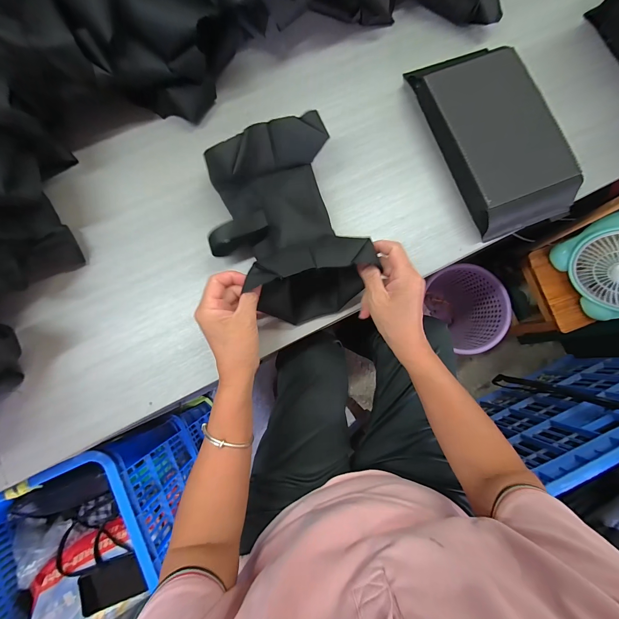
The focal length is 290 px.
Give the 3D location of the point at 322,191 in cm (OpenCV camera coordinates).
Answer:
(2.0, -18.0, 44.0)

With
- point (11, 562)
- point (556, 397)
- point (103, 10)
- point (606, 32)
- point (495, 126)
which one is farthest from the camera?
point (556, 397)

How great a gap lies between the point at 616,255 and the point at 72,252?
3.336 ft

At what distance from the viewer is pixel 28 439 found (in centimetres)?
37.2

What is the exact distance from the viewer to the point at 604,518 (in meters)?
0.521

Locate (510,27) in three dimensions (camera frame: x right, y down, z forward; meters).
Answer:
(0.359, -0.503, 0.515)

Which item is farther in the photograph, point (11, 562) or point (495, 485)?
point (11, 562)

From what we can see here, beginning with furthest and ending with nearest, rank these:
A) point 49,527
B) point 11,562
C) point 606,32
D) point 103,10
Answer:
1. point 49,527
2. point 11,562
3. point 606,32
4. point 103,10

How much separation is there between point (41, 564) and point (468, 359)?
4.522ft

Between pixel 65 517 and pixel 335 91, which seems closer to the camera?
pixel 335 91

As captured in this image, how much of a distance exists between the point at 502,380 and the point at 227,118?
1.120 meters

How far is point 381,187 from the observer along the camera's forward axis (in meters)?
0.443

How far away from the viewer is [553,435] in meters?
0.693

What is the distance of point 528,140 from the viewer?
42.5cm

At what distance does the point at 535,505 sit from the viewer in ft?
0.920

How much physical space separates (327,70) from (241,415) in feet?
1.769

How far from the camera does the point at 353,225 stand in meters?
0.438

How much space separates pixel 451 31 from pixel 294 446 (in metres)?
0.726

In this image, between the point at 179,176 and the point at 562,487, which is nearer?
the point at 179,176

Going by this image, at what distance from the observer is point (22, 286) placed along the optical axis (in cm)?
36.5

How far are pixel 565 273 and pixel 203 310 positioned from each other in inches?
34.43

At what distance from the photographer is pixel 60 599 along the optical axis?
0.590m

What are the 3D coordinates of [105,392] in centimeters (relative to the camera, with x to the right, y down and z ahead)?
(-27.5, 11.1, 38.8)
